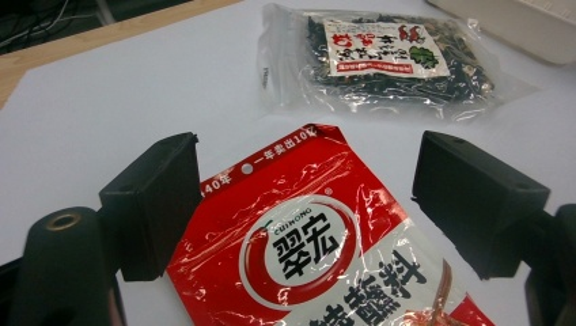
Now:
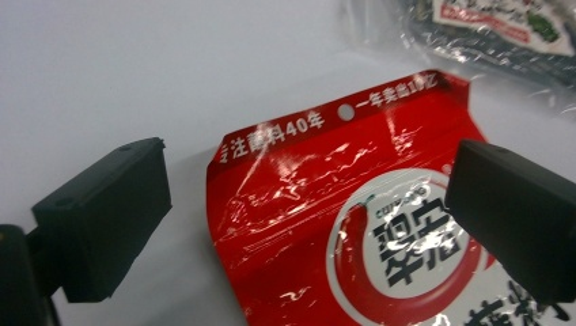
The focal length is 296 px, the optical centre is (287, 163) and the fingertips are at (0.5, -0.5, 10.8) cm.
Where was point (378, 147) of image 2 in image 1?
[273, 188]
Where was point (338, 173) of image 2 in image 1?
[245, 211]
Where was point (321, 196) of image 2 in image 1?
[234, 228]
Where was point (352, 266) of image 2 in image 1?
[257, 270]
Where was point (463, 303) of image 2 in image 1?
[344, 283]
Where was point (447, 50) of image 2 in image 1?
[343, 97]
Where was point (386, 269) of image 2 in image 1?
[283, 268]
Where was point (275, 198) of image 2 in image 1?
[204, 236]
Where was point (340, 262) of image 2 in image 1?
[248, 268]
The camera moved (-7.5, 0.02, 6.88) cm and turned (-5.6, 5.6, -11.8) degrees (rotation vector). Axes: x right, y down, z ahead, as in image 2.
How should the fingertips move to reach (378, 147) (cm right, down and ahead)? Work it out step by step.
In image 1: (273, 188)
Lens distortion: small
Corrected for the turn = (273, 188) rotated by (5.6, -5.6, 11.8) degrees = (242, 153)
Disparity in x = 242 − 378 = -136 px
Pixels from centre = 242 − 287 = -45 px
Depth = (focal length × move right − pixels from centre × move ahead) / disparity = (296 × (-7.5) − (-45) × 6.88) / (-136) = (-2220 − (-309.6)) / (-136) = -1910.4 / (-136) = 14.0 cm
Right of the camera = (x − centre x) × depth / focal length = (378 − 287) × 14.0 / 296 = 4.3 cm
Down from the camera = (y − centre y) × depth / focal length = (147 − 163) × 14.0 / 296 = -0.8 cm
From the fingertips = (right, down, depth) − fingertips = (4.3, -0.8, 14.0) − (0.5, -0.5, 10.8) = (3.8, -0.3, 3.2) cm
Would the fingertips close on that exact spot? no
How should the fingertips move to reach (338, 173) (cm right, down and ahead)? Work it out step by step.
In image 1: (245, 211)
Lens distortion: small
Corrected for the turn = (245, 211) rotated by (5.6, -5.6, 11.8) degrees = (210, 170)
Disparity in x = 210 − 338 = -128 px
Pixels from centre = 210 − 287 = -77 px
Depth = (focal length × move right − pixels from centre × move ahead) / disparity = (296 × (-7.5) − (-77) × 6.88) / (-128) = (-2220 − (-529.76)) / (-128) = -1690.24 / (-128) = 13.2 cm
Right of the camera = (x − centre x) × depth / focal length = (338 − 287) × 13.2 / 296 = 2.3 cm
Down from the camera = (y − centre y) × depth / focal length = (173 − 163) × 13.2 / 296 = 0.4 cm
From the fingertips = (right, down, depth) − fingertips = (2.3, 0.4, 13.2) − (0.5, -0.5, 10.8) = (1.8, 0.9, 2.4) cm
Would the fingertips close on that exact spot? no
